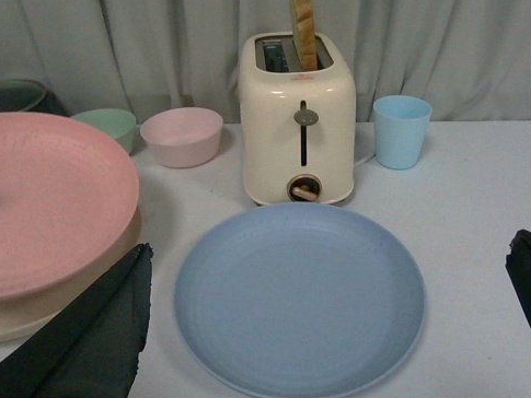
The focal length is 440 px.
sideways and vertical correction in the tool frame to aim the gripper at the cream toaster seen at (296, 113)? Right: 1.1 cm and down: 12.3 cm.
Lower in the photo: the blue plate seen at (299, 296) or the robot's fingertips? The blue plate seen at (299, 296).
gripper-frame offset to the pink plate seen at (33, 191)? Left: 26.2 cm, down: 19.5 cm and forward: 29.1 cm.
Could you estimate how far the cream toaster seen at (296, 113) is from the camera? 44.7 cm.
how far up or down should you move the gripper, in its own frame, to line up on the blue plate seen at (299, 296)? Down: 25.7 cm.
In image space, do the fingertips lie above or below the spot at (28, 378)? Above.
